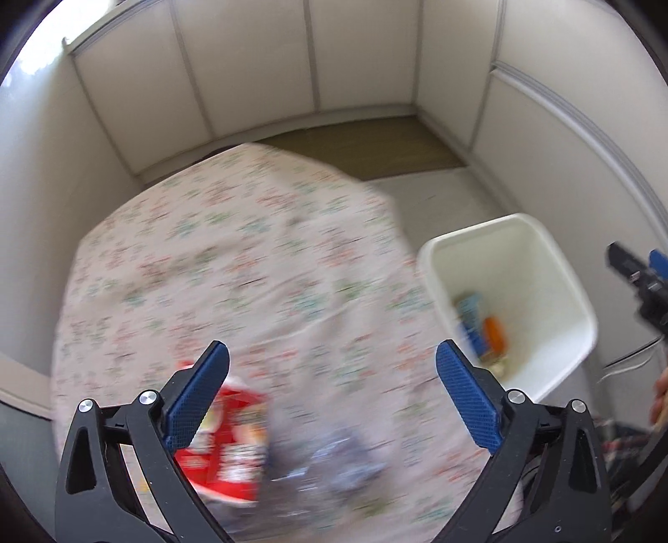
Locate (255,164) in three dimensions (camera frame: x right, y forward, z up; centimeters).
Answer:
(-12.8, 38.5, 18.0)

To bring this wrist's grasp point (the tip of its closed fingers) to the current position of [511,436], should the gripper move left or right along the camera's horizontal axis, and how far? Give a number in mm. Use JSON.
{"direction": "right", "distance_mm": 48}

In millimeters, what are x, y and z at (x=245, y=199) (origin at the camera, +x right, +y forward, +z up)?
(-124, 339, 104)

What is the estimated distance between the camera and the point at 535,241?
0.295 metres

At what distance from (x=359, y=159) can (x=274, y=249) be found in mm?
621

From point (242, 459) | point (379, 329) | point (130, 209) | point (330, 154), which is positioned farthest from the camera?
point (330, 154)

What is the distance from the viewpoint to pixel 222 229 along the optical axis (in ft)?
1.027

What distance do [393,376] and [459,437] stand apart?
90mm

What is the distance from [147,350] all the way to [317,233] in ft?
0.831

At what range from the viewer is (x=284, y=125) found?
85.6 centimetres

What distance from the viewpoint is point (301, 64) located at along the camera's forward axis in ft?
2.123

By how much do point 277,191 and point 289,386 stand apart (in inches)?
10.00

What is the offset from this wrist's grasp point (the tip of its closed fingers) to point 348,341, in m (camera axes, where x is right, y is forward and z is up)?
(0.014, 0.104, -0.029)

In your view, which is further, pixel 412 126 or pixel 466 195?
pixel 412 126

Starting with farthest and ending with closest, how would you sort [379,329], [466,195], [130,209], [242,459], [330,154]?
[330,154], [466,195], [130,209], [379,329], [242,459]

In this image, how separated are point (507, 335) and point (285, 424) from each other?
43.3cm

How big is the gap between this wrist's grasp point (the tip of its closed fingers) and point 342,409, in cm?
11.3

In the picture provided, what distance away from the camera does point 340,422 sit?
19.8cm

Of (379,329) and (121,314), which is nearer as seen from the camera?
(379,329)

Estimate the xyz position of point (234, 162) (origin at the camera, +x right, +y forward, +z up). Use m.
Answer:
(-0.169, 0.390, 0.190)

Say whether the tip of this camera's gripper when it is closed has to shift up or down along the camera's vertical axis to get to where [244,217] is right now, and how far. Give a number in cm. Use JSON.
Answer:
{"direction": "up", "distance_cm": 10.9}

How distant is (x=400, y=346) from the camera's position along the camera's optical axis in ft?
0.750

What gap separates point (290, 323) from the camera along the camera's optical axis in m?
0.247

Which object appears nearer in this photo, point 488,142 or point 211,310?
point 211,310

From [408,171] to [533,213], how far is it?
404mm

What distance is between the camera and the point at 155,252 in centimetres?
29.9

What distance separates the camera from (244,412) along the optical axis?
15.0 cm
